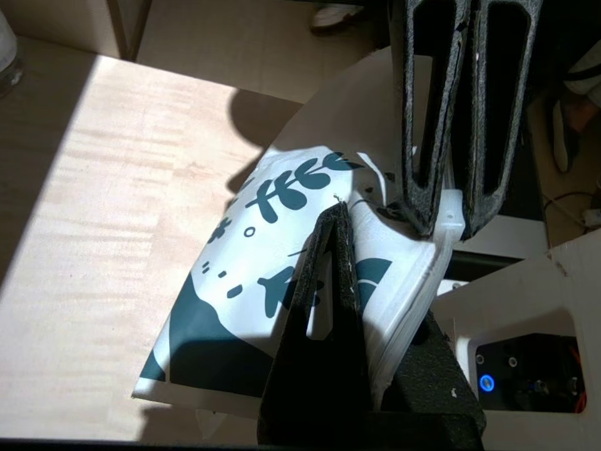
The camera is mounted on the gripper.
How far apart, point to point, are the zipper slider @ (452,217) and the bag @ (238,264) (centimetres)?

6.8 centimetres

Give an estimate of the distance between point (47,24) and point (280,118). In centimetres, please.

18.5 centimetres

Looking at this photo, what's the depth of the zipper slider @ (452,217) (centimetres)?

9.5 centimetres

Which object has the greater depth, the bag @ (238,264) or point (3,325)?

point (3,325)

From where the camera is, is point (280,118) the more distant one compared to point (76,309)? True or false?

true

